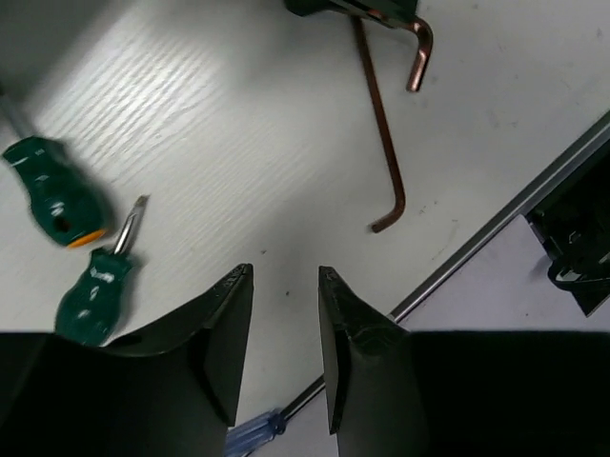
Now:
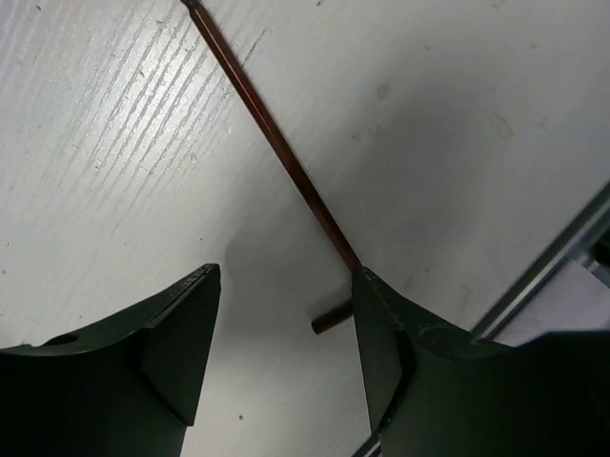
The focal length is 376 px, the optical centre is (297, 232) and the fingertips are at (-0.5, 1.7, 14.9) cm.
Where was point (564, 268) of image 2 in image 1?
[513, 220]
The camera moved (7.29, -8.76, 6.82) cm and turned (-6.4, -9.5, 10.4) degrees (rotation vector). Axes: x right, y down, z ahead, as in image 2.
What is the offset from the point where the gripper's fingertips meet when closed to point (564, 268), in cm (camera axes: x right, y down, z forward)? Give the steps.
Same point in image 1: (513, 220)
Lens distortion: small
Corrected for the turn = (513, 220) rotated by (6.4, 9.5, -10.4) degrees = (599, 123)
Disparity in y = 123 - 268 = -145 px
Pixels from centre = 123 - 232 = -109 px
Depth = (focal length × move down - pixels from centre × move ahead) / disparity = (376 × (-8.76) - (-109) × 6.82) / (-145) = (-3293.76 - (-743.38)) / (-145) = -2550.38 / (-145) = 17.6 cm
Right of the camera ≈ 12.7 cm
Down from the camera ≈ 1.7 cm
Offset = (right, down, depth) - fingertips = (12.7, 1.7, 17.6) - (-0.5, 1.7, 14.9) = (13.2, 0.0, 2.7) cm
If I closed now, would that point be between the fingertips? no
